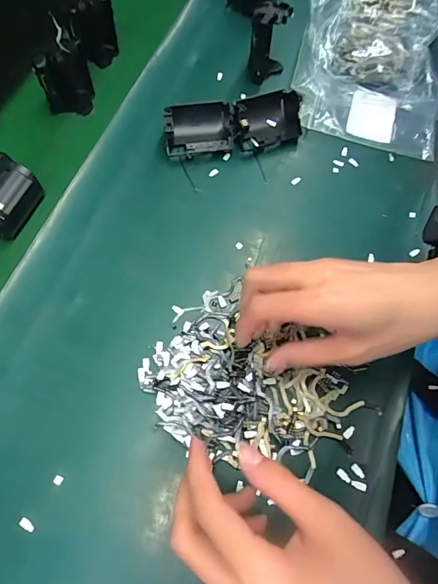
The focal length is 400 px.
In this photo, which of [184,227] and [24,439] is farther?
[184,227]

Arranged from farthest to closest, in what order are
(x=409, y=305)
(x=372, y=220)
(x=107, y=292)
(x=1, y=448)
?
(x=372, y=220)
(x=107, y=292)
(x=1, y=448)
(x=409, y=305)

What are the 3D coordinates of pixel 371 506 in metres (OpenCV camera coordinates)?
(0.115, 0.163, 0.309)

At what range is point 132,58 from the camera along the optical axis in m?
0.790

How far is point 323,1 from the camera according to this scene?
51.7 cm

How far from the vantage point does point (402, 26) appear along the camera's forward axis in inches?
20.36

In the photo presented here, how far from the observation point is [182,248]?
1.240 feet

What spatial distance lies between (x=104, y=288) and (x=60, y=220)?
83mm

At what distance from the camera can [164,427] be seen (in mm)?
314

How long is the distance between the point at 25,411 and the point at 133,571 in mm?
144

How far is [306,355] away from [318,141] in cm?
26.8

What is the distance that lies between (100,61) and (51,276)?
306mm

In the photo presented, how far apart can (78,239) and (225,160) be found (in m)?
0.176

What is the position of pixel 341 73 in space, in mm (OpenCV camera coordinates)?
(144, -258, 473)

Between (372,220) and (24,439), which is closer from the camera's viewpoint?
(24,439)

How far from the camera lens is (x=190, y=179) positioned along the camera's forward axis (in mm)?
415

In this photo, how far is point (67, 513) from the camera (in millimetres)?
293

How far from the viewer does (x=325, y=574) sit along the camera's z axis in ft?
0.663

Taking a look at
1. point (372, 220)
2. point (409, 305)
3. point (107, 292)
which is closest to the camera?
point (409, 305)

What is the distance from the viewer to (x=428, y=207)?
42.1cm

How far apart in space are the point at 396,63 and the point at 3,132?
46.5 centimetres

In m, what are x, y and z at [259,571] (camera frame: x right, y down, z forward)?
(0.020, 0.138, 0.197)

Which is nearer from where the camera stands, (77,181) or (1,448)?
(1,448)
